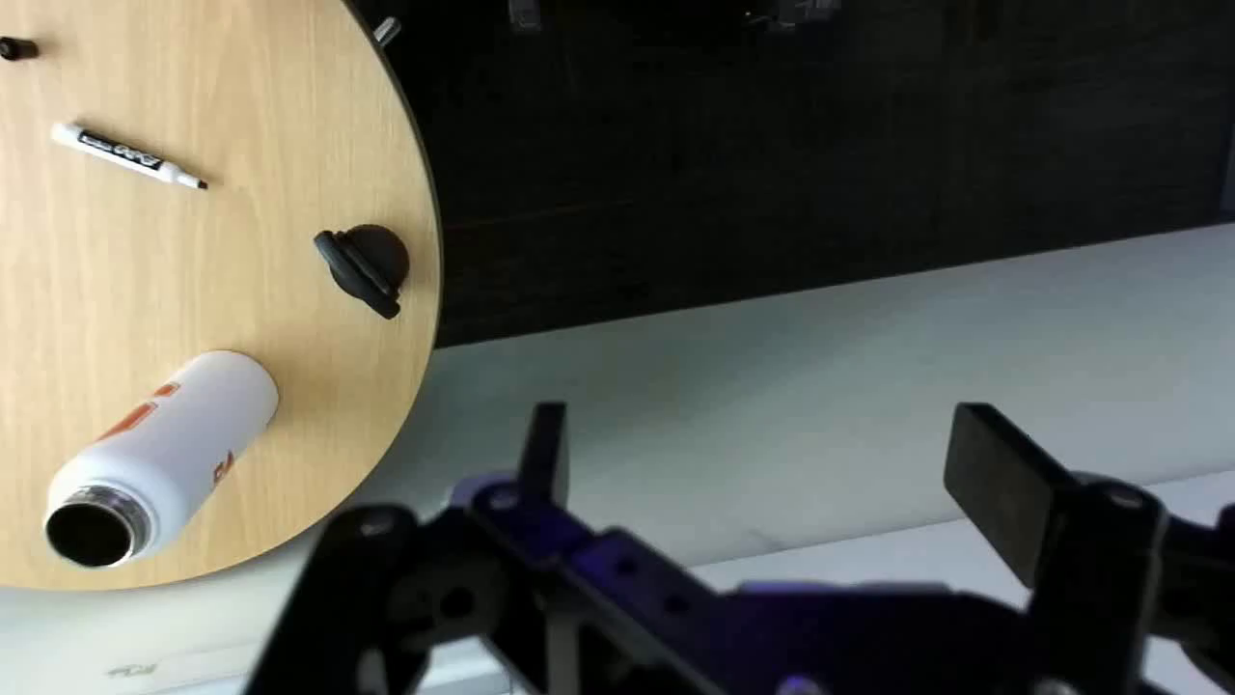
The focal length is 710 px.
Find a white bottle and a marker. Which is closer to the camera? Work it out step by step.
White bottle: at (130, 488), depth ≈ 50.1 cm
Marker: at (70, 133), depth ≈ 59.3 cm
Depths: 50.1 < 59.3
Closer to the camera: white bottle
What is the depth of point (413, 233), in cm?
67.1
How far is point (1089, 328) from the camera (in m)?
1.058
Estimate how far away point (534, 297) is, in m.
1.483
